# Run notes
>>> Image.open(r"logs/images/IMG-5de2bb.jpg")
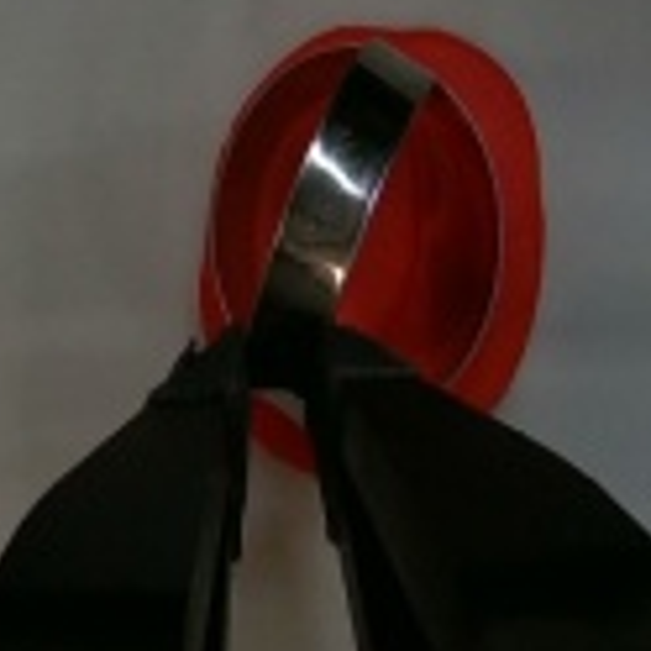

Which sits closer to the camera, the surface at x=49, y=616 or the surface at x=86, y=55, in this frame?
The surface at x=49, y=616, it seems.
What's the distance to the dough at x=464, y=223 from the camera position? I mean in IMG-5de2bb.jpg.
It's about 7.4 in away.
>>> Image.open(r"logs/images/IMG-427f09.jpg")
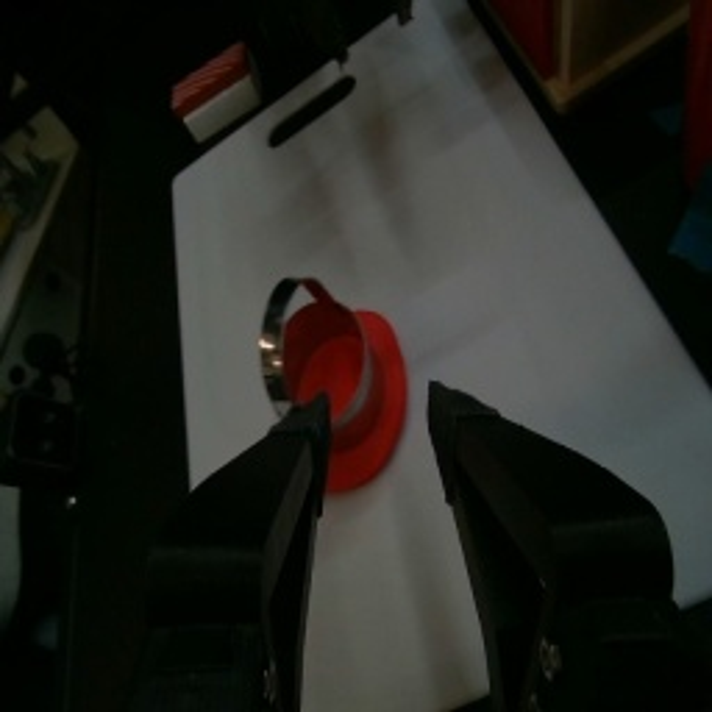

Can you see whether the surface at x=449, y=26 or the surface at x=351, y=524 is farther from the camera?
The surface at x=449, y=26 is further away.
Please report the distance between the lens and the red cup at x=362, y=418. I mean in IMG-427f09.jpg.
8.5 in, roughly.
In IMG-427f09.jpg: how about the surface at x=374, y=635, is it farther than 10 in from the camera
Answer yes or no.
no
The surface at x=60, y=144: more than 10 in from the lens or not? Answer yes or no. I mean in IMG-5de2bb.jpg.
no
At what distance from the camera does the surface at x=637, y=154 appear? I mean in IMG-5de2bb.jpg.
It's about 7.5 in away.
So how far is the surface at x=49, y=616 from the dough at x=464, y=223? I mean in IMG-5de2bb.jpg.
Approximately 5.3 in.
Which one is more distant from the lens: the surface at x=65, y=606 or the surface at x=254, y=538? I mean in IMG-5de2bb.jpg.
The surface at x=254, y=538 is the farther one.
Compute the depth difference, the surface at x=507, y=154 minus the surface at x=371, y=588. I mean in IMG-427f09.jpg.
It's 2.2 in farther away.
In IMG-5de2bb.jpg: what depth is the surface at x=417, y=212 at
7.6 in from the camera.
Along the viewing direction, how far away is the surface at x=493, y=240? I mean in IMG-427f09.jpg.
I'd say 9.6 in.
